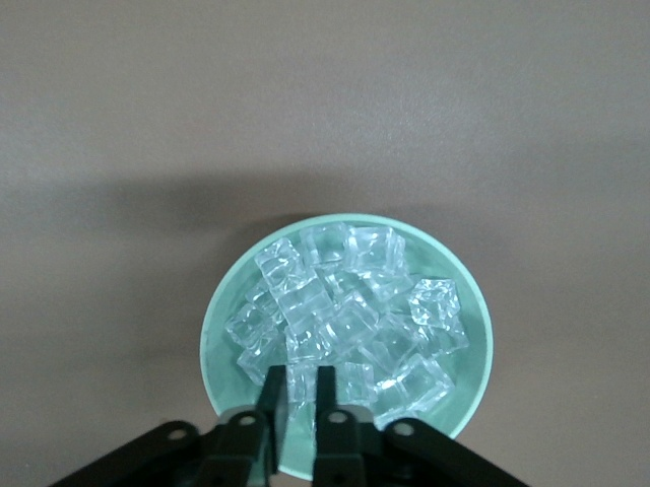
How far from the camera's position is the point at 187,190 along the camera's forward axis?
215mm

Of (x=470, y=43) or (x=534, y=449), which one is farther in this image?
(x=534, y=449)

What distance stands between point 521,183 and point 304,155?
122mm

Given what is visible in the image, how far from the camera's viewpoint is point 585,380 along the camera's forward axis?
243 mm

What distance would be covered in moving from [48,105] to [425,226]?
212 millimetres

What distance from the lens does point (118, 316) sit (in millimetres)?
229

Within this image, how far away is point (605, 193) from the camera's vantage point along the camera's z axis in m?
0.220

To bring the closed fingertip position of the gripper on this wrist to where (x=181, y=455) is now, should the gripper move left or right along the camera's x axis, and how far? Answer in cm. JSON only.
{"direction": "left", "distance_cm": 2.8}

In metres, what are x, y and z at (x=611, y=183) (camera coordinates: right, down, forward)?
(0.160, -0.035, 0.219)

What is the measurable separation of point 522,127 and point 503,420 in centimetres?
17.9

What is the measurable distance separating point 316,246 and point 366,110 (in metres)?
0.081

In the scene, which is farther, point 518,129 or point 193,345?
point 193,345

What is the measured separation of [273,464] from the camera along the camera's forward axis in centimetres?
12.8

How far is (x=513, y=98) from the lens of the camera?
0.685ft

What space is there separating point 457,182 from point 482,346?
0.090 m

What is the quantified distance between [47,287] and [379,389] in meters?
0.195

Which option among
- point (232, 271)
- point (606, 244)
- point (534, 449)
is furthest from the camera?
point (534, 449)

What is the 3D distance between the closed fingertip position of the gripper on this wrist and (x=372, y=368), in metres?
0.046

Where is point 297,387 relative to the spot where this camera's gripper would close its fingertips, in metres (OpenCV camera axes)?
(-0.004, 0.010, 0.028)

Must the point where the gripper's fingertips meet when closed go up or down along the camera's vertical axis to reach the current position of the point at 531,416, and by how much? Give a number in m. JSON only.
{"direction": "down", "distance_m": 0.049}

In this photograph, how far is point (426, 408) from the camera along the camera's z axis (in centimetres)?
19.5

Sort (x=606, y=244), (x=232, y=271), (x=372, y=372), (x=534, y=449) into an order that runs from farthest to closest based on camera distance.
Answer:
(x=534, y=449), (x=606, y=244), (x=372, y=372), (x=232, y=271)

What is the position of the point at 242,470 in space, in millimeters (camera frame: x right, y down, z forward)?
(-19, 51, 88)

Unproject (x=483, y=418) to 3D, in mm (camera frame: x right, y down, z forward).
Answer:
(99, 110, 247)

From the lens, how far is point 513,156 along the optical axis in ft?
0.705

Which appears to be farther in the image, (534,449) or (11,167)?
(534,449)

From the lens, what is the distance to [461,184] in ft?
0.714
